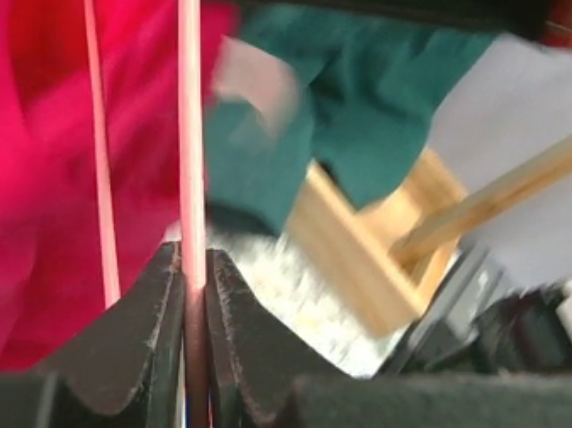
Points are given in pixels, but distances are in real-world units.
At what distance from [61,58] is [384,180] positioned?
0.494m

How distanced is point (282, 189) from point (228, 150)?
0.162ft

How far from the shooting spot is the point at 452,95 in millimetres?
767

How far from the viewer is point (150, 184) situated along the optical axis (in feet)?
0.683

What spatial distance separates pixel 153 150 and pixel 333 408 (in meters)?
0.171

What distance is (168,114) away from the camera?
194mm

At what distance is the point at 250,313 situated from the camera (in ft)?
0.340

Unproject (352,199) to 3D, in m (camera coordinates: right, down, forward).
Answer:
(0.058, -0.013, 0.609)

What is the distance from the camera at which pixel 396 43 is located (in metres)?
0.649

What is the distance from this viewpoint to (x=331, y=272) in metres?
0.559

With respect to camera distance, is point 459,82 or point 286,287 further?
point 459,82

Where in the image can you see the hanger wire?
(192, 26)

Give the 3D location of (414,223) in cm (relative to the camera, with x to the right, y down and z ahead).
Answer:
(13.4, 0.9, 72.6)

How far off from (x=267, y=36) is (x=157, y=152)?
33.4 cm

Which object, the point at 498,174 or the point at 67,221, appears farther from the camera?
the point at 498,174

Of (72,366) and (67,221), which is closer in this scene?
(72,366)

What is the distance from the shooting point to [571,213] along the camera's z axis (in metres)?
0.777

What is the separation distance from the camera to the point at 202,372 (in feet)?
0.367
